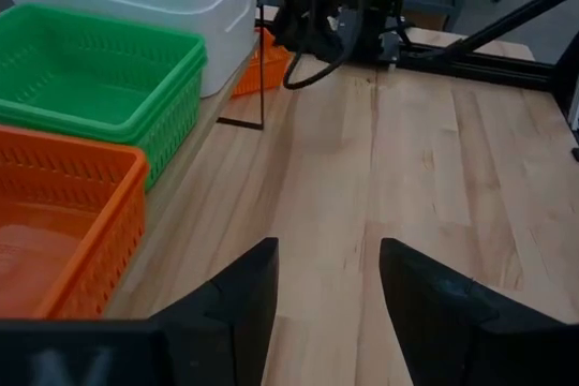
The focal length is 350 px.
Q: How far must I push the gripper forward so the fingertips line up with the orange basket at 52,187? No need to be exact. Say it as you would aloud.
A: four inches
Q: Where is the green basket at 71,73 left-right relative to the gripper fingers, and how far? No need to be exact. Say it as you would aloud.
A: nine inches left
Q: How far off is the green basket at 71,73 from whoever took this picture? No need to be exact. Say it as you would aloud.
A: twelve inches
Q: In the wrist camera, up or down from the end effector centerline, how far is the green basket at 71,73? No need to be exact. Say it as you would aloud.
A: two inches up
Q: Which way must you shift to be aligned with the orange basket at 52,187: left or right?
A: left
